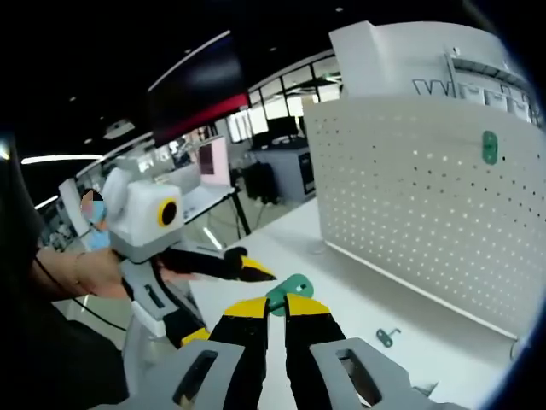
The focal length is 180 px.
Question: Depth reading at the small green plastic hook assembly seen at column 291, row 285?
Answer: 0.133 m

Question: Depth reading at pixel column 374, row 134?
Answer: 0.251 m

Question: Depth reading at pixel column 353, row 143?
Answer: 0.296 m

